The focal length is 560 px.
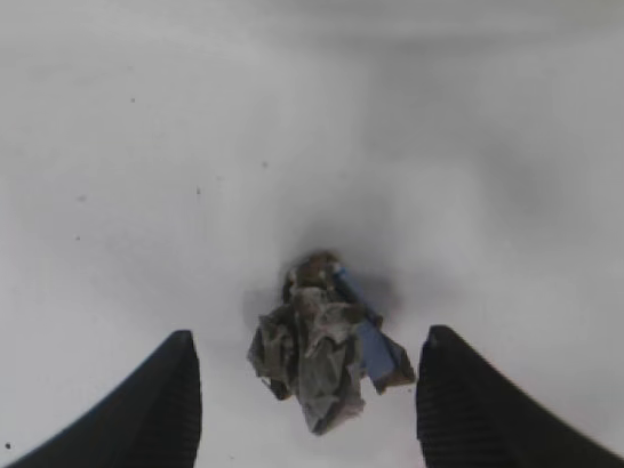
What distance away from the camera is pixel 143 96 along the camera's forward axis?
126 millimetres

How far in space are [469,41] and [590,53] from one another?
0.082 feet

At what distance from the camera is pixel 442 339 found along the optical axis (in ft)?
0.359

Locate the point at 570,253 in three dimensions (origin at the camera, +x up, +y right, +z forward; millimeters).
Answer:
(-5, 61, 134)

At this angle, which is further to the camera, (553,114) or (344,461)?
(344,461)

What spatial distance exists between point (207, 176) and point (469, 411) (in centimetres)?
7.7

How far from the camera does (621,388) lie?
0.147m

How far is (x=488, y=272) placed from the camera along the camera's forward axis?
137 mm

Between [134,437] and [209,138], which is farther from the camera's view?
[209,138]

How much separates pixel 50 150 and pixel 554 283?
0.124m

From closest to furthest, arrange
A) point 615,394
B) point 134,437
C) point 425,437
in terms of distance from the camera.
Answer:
point 134,437 → point 425,437 → point 615,394

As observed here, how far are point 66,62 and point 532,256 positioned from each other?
0.115m

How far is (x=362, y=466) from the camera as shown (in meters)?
0.161

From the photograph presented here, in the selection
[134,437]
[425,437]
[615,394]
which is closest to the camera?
[134,437]

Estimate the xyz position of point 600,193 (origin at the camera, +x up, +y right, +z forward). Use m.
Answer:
(0.009, 0.065, 0.128)

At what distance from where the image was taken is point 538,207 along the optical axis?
130 millimetres

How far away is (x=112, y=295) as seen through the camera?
0.145 m

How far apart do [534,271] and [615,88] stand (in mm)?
44

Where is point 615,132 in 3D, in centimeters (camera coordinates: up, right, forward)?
(2.2, 6.6, 12.3)

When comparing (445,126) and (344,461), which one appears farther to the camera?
(344,461)

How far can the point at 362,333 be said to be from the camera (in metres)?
0.131

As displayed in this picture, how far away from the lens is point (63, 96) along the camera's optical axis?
127 mm
